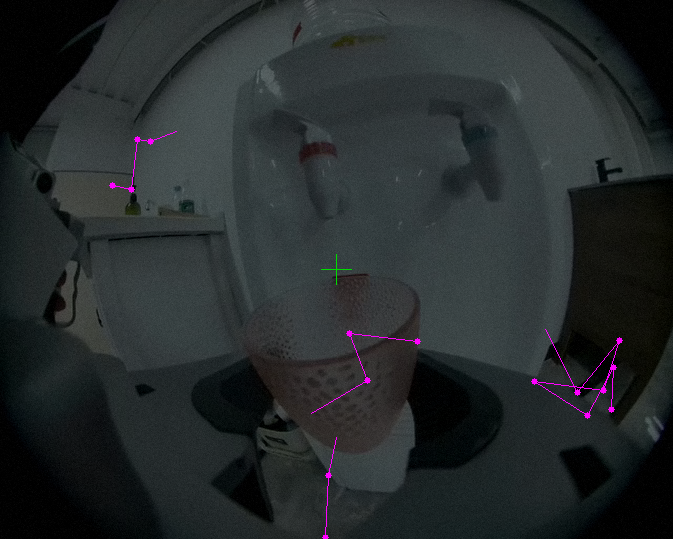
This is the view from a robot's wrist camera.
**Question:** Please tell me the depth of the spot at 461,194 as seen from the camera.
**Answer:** It's roughly 0.100 m from the lens.

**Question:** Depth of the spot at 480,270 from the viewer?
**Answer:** Estimated at 0.105 m.

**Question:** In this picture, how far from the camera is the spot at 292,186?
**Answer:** Around 0.132 m.

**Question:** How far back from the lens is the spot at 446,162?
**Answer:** 0.100 m, roughly.

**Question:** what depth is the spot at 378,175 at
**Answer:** The depth is 0.117 m.

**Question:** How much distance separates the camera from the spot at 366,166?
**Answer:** I'd say 0.118 m.

